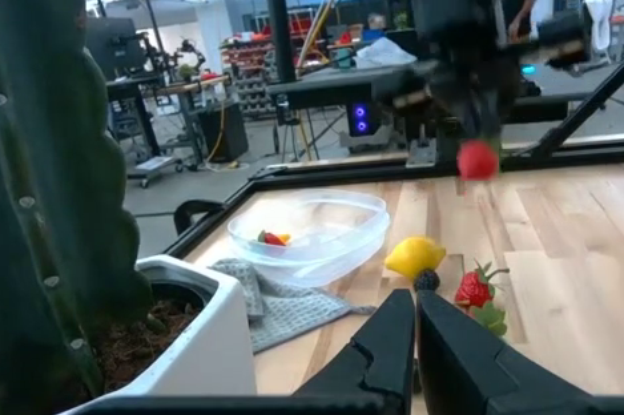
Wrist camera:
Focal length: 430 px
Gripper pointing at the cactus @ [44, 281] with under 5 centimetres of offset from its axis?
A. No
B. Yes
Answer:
A
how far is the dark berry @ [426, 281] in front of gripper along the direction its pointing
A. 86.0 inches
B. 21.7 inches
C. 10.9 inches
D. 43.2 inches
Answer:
C
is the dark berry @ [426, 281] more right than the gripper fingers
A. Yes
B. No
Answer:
A
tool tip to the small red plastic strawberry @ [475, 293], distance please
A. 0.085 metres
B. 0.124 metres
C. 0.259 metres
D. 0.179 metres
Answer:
C
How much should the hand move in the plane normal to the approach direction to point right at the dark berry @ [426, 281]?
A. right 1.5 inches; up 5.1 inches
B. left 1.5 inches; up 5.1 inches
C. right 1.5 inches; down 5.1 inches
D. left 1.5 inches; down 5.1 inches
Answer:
C
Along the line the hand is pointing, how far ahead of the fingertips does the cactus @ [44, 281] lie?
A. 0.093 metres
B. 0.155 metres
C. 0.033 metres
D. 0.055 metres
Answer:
C
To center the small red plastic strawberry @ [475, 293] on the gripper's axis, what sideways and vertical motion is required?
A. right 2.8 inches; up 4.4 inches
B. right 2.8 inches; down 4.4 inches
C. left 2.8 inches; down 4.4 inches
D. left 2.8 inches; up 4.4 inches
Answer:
B
